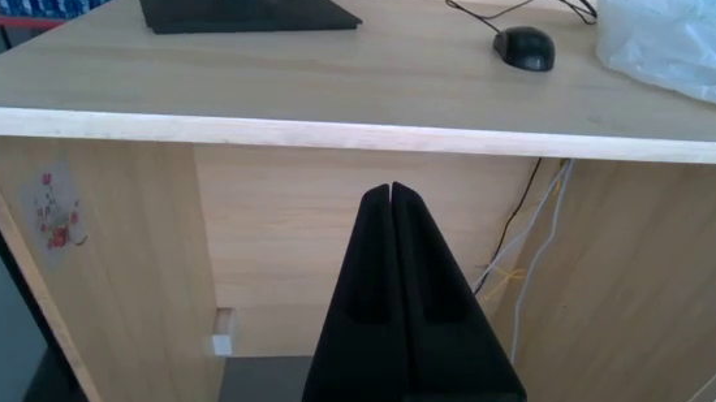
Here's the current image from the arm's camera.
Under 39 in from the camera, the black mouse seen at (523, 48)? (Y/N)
Y
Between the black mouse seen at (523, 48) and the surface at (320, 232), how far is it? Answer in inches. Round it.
23 in
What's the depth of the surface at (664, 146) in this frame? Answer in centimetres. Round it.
32 cm
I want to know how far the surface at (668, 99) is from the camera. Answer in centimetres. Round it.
40 cm
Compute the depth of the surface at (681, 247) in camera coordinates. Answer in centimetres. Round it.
63 cm
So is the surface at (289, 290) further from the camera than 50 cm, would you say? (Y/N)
Y
